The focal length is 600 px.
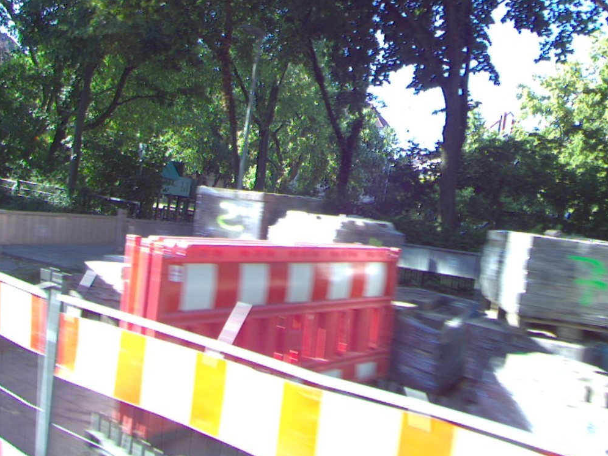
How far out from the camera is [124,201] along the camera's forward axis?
17.8m

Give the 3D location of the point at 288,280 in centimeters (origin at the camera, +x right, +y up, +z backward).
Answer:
(-10, -32, -386)

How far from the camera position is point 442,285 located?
10.4m

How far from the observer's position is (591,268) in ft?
13.4

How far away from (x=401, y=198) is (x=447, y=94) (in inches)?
133

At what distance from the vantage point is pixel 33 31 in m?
16.5

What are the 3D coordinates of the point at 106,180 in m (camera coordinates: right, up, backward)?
(-5.88, 1.36, -18.35)

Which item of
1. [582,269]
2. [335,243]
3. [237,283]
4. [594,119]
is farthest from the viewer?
[594,119]

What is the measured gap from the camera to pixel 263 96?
33.5m

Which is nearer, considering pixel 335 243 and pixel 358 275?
pixel 358 275

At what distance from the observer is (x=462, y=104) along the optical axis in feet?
39.8

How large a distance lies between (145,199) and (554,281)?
596 inches

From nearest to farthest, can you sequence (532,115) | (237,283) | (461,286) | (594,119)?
(237,283) < (461,286) < (594,119) < (532,115)

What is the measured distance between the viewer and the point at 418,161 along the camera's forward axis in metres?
15.6

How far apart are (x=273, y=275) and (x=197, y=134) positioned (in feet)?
175

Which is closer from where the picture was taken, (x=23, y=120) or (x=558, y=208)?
(x=558, y=208)

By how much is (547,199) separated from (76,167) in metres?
12.8

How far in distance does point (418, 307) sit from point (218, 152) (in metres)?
57.6

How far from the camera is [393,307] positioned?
4672 millimetres

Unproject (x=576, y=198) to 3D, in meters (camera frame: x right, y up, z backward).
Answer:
(6.07, 0.64, -13.07)

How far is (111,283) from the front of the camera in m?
4.83

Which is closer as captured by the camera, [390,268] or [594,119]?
[390,268]

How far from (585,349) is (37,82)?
20.8 m
